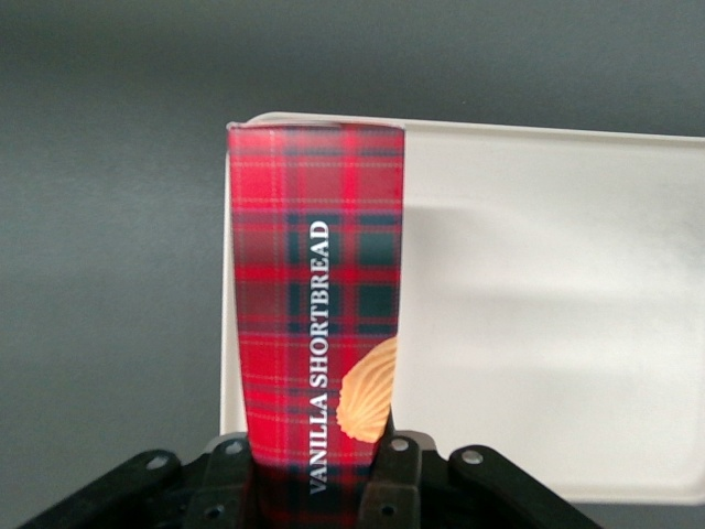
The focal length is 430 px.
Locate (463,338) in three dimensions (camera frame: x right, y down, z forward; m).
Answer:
(0.079, 0.051, 0.315)

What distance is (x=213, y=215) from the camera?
30.3 cm

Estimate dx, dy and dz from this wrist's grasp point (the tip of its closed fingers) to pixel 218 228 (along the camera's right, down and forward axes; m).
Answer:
(-0.085, -0.082, 0.141)

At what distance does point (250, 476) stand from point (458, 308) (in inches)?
9.27

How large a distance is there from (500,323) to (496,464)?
224 mm

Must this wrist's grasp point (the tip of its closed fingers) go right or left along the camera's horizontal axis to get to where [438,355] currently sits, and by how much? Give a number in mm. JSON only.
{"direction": "right", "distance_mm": 74}

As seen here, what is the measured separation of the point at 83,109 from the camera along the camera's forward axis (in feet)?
0.96

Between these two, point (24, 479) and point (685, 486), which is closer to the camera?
point (24, 479)

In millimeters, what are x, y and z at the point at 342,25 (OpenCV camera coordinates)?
(-10, -171, 298)

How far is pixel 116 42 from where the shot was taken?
292mm

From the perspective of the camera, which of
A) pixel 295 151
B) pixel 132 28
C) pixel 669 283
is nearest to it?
pixel 295 151

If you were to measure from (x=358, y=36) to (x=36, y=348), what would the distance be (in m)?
0.32

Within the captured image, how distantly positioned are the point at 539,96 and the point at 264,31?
0.20m

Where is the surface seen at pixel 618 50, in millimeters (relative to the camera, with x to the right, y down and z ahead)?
(190, -159, 307)

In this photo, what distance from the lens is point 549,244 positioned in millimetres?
314

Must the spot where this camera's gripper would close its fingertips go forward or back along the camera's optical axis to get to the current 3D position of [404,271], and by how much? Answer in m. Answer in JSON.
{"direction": "forward", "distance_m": 0.147}

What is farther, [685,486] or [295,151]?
[685,486]

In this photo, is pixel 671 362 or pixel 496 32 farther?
pixel 671 362

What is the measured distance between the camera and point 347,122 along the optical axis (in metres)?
0.09

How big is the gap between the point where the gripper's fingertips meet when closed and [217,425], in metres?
0.19

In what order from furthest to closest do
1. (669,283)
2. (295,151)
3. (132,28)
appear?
1. (669,283)
2. (132,28)
3. (295,151)

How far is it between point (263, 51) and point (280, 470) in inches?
11.04

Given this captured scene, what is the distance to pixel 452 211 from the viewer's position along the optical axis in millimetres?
309

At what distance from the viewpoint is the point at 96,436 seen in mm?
311

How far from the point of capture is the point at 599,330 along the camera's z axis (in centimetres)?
32.0

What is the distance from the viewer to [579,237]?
1.033ft

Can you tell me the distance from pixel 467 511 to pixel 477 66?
0.960 feet
